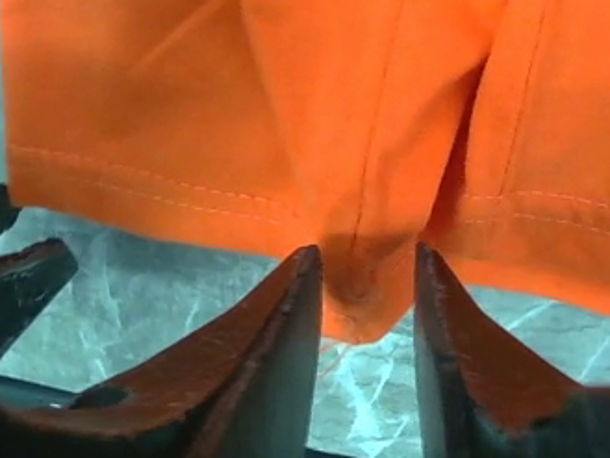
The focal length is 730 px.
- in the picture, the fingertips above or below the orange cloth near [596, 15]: below
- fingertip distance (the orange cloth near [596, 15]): 6.8 cm
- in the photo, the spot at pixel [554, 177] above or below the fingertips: above
